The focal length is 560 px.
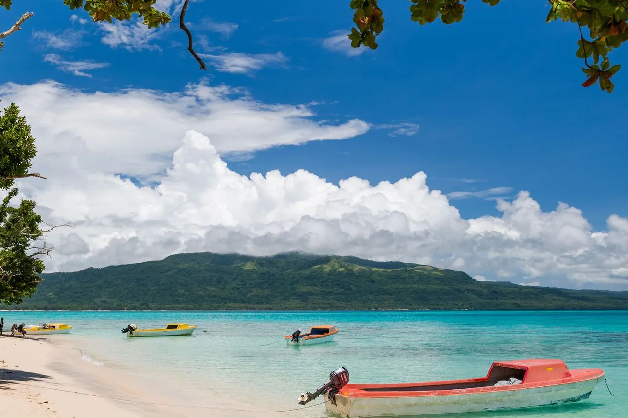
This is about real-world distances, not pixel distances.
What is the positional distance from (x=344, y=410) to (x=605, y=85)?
12.3 m

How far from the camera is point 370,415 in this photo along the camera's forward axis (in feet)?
47.3

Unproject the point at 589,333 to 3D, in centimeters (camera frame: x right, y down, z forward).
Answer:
(3355, 1500, 7137)

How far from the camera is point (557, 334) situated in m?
70.6

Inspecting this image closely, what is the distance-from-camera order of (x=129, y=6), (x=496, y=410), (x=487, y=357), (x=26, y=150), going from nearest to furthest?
(x=129, y=6) → (x=26, y=150) → (x=496, y=410) → (x=487, y=357)

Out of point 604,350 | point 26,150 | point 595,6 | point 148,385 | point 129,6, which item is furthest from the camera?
point 604,350

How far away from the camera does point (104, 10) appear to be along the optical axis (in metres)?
6.44

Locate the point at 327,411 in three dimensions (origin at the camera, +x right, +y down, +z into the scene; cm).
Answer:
(31, 523, 1498)

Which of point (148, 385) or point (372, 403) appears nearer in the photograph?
point (372, 403)

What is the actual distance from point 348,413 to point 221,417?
3.16 metres

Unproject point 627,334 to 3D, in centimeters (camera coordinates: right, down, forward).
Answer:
(3672, 1448, 6893)

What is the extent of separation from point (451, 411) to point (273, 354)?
2525 cm

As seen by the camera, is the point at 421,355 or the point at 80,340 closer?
the point at 421,355

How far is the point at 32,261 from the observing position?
40209mm

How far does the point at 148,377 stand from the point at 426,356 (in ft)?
65.2

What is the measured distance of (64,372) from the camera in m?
22.3

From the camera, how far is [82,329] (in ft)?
259

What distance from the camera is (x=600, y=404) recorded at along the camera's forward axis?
769 inches

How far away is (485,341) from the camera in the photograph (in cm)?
5313

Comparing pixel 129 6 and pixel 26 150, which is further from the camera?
pixel 26 150

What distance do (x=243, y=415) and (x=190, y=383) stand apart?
30.4 ft

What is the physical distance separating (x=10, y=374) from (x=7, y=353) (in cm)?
1181

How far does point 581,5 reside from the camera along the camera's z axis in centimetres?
335
